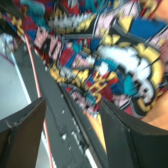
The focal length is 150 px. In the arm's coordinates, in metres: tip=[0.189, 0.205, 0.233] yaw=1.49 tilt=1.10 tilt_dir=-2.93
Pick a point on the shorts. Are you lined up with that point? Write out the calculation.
Shorts: pixel (121, 52)
Spot straight below the gripper: (122, 102)
Gap right in the picture ≈ 0.012 m
Gap up in the picture ≈ 0.102 m
Picture right, in the arm's axes = (cos(yaw), sin(yaw)) = (cos(1.49), sin(1.49)) = (0.081, 0.997)
Picture up, in the arm's axes = (-sin(yaw), cos(yaw)) = (-0.997, 0.081)
Move = gap right * picture right + gap up * picture up = 0.012 * (0.081, 0.997) + 0.102 * (-0.997, 0.081) = (-0.101, 0.020) m
Target = tip + move = (0.189, 0.205) + (-0.101, 0.020) = (0.088, 0.225) m
Length of the move = sqrt((-0.101)^2 + 0.020^2) = 0.103 m
Lined up (within 0.02 m)? 0.103 >= 0.02, so no
